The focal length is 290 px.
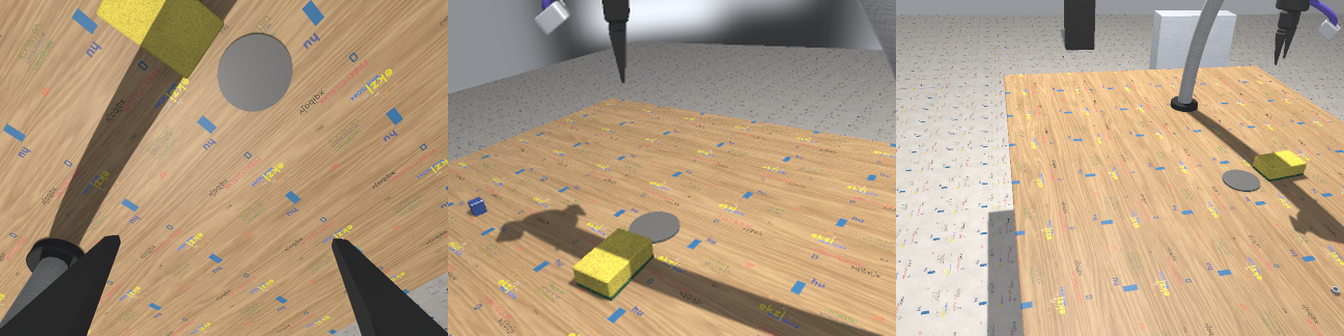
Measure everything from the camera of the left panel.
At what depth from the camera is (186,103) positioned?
14.50 inches

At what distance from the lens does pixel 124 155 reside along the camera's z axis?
40.3cm

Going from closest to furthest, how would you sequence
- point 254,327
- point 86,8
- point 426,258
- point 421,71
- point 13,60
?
point 86,8
point 13,60
point 421,71
point 426,258
point 254,327

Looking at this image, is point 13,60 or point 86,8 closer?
point 86,8

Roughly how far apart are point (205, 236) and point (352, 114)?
11.63 inches

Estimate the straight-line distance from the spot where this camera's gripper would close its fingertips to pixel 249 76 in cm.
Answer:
29.1

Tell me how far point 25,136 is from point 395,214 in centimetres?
57.5

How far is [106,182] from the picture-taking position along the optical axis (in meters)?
0.423

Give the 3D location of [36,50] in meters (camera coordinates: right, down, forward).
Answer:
(-0.217, -0.136, 0.330)

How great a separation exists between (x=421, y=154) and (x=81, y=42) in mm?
479

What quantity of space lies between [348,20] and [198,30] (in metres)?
0.175

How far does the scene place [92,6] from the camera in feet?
1.019

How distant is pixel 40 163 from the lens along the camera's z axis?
403 millimetres

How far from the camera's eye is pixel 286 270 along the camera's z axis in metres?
0.535

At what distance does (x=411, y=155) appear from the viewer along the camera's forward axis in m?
0.421

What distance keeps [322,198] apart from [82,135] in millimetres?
364

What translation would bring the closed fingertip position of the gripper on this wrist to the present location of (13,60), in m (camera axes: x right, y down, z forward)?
(-0.248, -0.150, 0.239)

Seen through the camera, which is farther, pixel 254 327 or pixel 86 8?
pixel 254 327

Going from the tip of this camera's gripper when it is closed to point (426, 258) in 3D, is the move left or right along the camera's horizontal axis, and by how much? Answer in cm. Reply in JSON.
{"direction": "right", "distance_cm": 37.8}

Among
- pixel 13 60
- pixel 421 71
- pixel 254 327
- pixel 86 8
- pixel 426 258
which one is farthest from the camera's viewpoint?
pixel 254 327

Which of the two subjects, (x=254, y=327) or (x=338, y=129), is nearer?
(x=338, y=129)

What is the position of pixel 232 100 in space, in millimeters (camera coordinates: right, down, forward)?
(10, -86, 365)

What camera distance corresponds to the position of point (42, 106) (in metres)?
0.363

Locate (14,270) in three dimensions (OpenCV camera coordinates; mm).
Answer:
(-374, 182, 508)

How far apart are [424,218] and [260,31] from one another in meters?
0.415

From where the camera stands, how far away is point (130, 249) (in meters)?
0.493

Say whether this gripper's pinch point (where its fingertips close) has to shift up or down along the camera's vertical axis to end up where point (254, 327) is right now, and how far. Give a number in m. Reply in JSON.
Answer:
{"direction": "down", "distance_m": 0.324}
